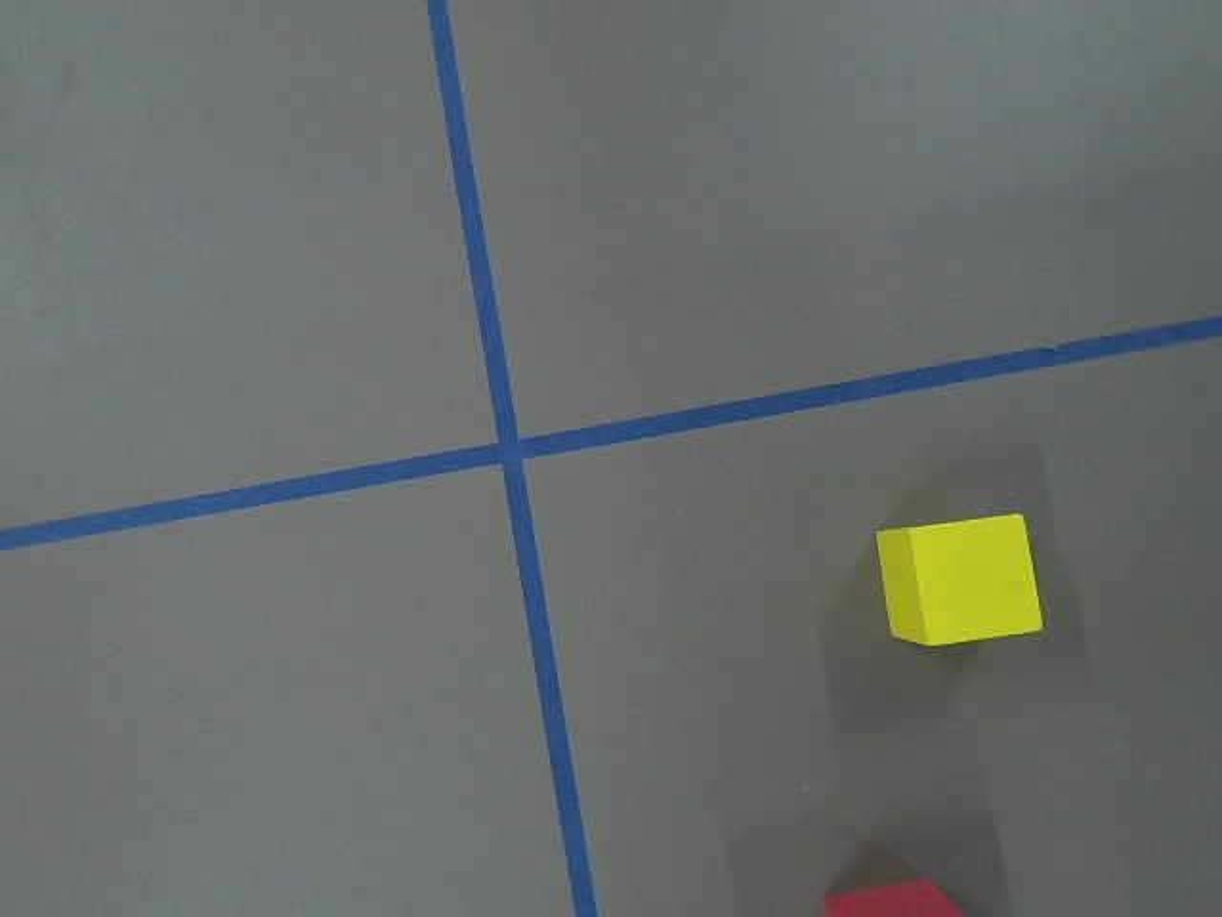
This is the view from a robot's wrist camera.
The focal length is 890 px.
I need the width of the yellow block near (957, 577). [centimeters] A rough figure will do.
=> 6 cm wide.
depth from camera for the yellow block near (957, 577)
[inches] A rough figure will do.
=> Approximately 15 in.
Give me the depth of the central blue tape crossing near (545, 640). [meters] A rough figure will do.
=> Roughly 0.42 m from the viewpoint.
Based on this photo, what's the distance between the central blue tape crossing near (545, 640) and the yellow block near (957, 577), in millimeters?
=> 186 mm
